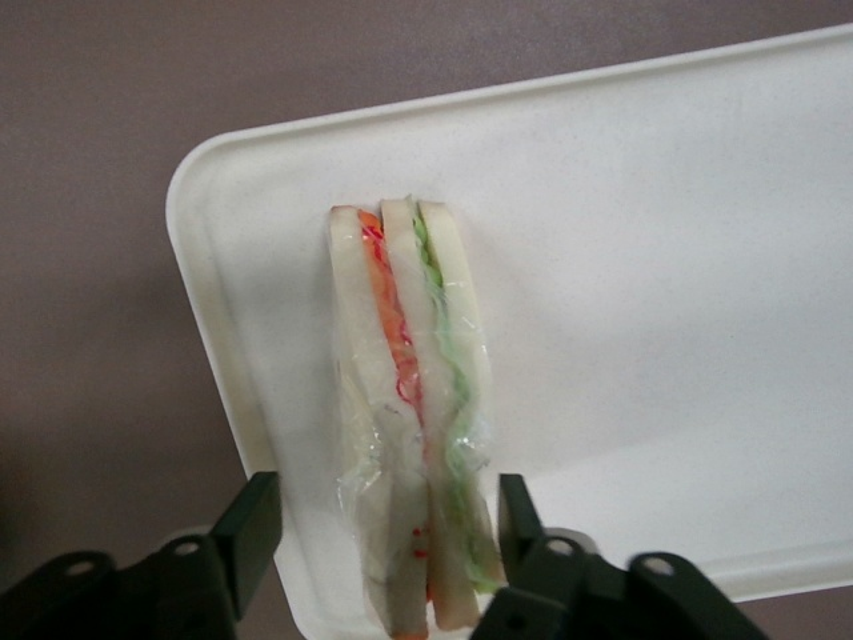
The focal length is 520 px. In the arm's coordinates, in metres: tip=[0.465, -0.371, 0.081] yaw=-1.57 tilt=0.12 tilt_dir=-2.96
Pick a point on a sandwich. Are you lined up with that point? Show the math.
Sandwich: pixel (411, 414)
Going straight down, the gripper lands at: (391, 492)
Gap right in the image ≈ 0.006 m
Gap up in the image ≈ 0.024 m
Image right, in the arm's axes = (cos(yaw), sin(yaw)) = (cos(-1.57), sin(-1.57)) = (0.001, -1.000)
Image up, in the arm's axes = (-sin(yaw), cos(yaw)) = (1.000, 0.001)
Move = gap right × image right + gap up × image up = 0.006 × (0.001, -1.000) + 0.024 × (1.000, 0.001) = (0.024, -0.006) m
Target = tip + move = (0.465, -0.371) + (0.024, -0.006) = (0.489, -0.377) m
Length of the move = √(0.024² + (-0.006)²) = 0.025 m
Lined up (within 0.02 m)? 0.025 ≥ 0.02, so no
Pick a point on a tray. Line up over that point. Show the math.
Tray: pixel (667, 267)
Going straight down, the gripper lands at: (391, 492)
Gap right in the image ≈ 0.117 m
Gap up in the image ≈ 0.058 m
Image right, in the arm's axes = (cos(yaw), sin(yaw)) = (cos(-1.57), sin(-1.57)) = (0.001, -1.000)
Image up, in the arm's axes = (-sin(yaw), cos(yaw)) = (1.000, 0.001)
Move = gap right × image right + gap up × image up = 0.117 × (0.001, -1.000) + 0.058 × (1.000, 0.001) = (0.058, -0.117) m
Target = tip + move = (0.465, -0.371) + (0.058, -0.117) = (0.523, -0.488) m
Length of the move = √(0.058² + (-0.117)²) = 0.131 m
Lined up already (within 0.02 m)? 0.131 ≥ 0.02, so no
